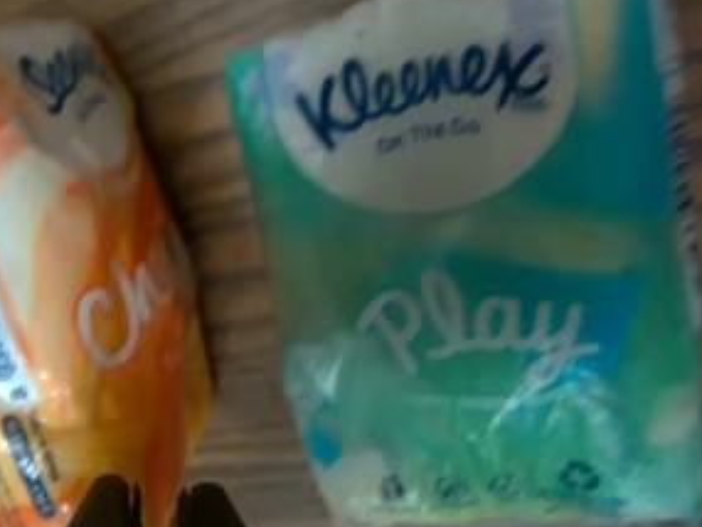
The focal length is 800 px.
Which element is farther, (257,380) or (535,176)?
(257,380)

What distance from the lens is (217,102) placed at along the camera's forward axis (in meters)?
0.132

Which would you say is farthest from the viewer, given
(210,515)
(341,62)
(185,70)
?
(185,70)

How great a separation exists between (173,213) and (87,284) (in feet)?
0.140

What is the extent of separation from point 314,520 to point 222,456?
0.068ft

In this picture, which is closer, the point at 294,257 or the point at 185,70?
the point at 294,257

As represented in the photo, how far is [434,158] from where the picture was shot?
10.2cm

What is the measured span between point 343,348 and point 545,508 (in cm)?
3.5

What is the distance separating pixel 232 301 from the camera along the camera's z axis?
143mm

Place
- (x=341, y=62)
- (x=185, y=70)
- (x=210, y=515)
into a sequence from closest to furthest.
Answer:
(x=210, y=515), (x=341, y=62), (x=185, y=70)

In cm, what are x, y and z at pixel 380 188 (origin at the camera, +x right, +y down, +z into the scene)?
(0.3, -1.0, 10.4)

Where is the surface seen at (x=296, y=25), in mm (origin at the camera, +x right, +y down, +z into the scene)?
(-9, -38, 127)

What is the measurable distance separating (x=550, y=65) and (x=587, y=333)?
33 mm

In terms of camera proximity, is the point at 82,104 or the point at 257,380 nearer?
the point at 82,104

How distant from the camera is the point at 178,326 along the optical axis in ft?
0.385

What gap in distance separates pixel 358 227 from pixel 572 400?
0.034 metres

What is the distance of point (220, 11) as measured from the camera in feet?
0.417

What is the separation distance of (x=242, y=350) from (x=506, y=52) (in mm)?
72

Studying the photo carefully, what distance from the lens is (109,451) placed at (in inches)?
3.95

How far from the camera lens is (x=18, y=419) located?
0.311 ft

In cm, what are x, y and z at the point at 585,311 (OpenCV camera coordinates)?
(2.8, 0.6, 10.6)

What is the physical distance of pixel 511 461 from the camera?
0.370 ft

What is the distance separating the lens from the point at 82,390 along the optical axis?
0.320ft
